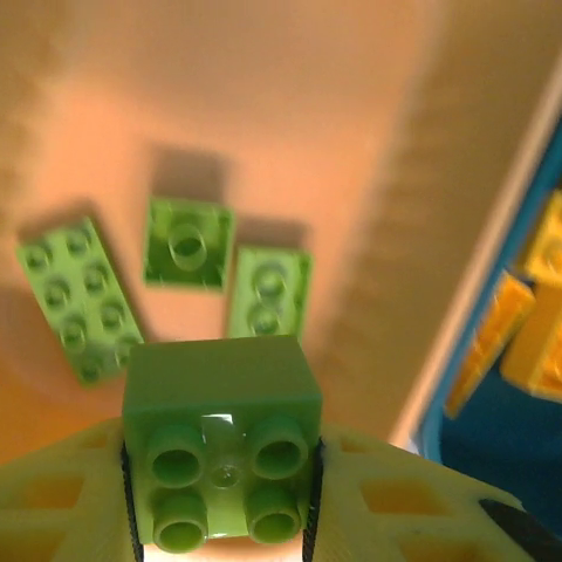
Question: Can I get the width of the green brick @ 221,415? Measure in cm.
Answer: The physical width of the green brick @ 221,415 comes out to 3.3 cm.

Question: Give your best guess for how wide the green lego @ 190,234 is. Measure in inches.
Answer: From the image, the width of the green lego @ 190,234 is estimated at 1.2 in.

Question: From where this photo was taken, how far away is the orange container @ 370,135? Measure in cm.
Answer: The distance between the lens and the orange container @ 370,135 is 19.1 cm.

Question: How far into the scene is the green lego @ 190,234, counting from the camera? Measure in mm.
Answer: Measured from the camera, the green lego @ 190,234 is 167 mm away.

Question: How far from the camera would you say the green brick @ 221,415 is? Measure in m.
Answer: Looking through the camera, the green brick @ 221,415 is about 0.073 m away.

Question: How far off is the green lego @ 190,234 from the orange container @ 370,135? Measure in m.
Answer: The orange container @ 370,135 and the green lego @ 190,234 sit about 0.090 m from each other.

